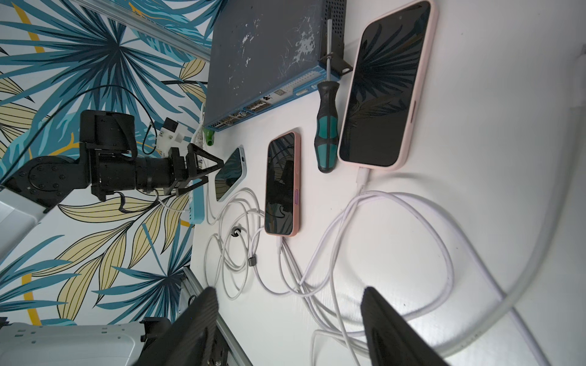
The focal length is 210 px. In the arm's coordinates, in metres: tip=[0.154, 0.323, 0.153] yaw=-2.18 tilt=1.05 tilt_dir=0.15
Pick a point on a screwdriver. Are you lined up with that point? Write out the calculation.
Screwdriver: pixel (326, 140)
Spot straight below the gripper: (410, 265)
Gap right in the image ≈ -0.066 m
Gap up in the image ≈ 0.125 m
Image right, in the arm's axes = (cos(yaw), sin(yaw)) = (cos(-2.18), sin(-2.18)) = (-0.572, -0.820)
Image up, in the arm's axes = (-sin(yaw), cos(yaw)) = (0.820, -0.572)
Move = gap right × image right + gap up × image up = -0.066 × (-0.572, -0.820) + 0.125 × (0.820, -0.572) = (0.140, -0.017) m
Target = tip + move = (0.154, 0.323) + (0.140, -0.017) = (0.294, 0.306) m
Distance to move = √(0.140² + (-0.017)²) = 0.141 m
Lined up (within 0.02 m)? 0.141 ≥ 0.02, so no
